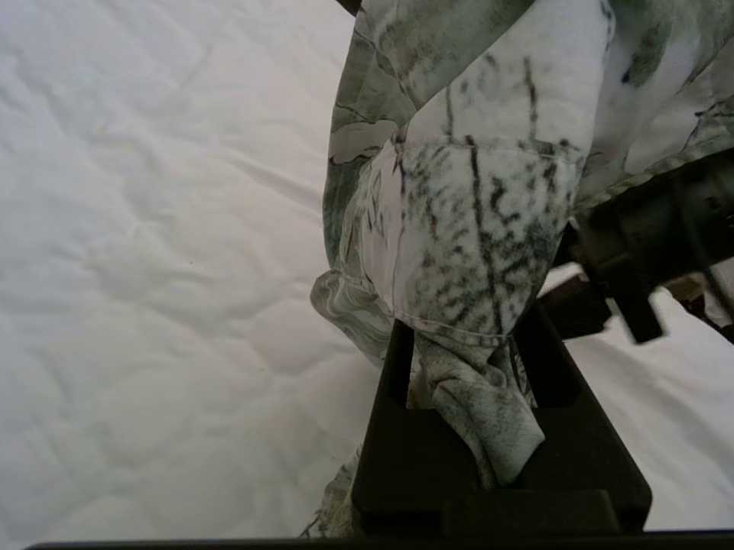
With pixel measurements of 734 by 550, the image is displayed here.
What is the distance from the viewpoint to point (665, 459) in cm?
41.5

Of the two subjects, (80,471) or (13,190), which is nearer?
(80,471)

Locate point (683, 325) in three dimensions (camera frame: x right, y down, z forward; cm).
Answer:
(36.3, 5.8, 53.1)

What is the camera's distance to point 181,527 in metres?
0.332

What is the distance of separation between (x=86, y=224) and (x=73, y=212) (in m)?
0.017

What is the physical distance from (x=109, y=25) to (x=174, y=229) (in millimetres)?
310

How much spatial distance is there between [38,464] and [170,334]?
0.382ft

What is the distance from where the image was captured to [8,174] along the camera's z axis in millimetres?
467

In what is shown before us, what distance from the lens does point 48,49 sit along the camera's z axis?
0.566m

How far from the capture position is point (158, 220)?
46.9 cm

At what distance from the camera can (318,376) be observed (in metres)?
0.410

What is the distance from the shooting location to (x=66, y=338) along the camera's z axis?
389 millimetres

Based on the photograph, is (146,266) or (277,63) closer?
(146,266)

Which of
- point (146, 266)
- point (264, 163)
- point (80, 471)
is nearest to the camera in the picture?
point (80, 471)

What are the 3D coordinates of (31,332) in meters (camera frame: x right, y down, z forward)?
(-0.244, 0.042, 0.388)

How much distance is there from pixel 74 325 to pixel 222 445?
0.146 m

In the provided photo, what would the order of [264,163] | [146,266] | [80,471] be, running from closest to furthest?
1. [80,471]
2. [146,266]
3. [264,163]

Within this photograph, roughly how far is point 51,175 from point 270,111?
0.728ft

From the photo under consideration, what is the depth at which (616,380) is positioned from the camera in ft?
1.496

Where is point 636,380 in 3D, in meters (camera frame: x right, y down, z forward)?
(0.262, 0.102, 0.456)

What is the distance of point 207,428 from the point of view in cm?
37.3

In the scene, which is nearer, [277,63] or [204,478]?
[204,478]

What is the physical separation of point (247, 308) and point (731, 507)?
461 millimetres
